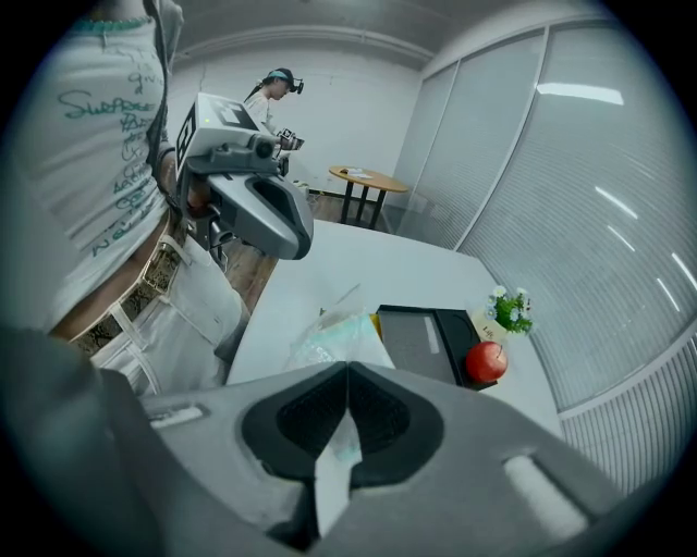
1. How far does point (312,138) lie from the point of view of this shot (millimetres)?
About 2340 mm.
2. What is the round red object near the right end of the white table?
an apple
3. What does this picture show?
A fisheye view over a gripper's jaws shows a white table with a few items on it, a person standing at the left holding a gray handheld device, and another person in the background near a round wooden table.
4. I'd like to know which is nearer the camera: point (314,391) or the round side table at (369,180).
Point (314,391).
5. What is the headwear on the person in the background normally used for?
shading the face and eyes
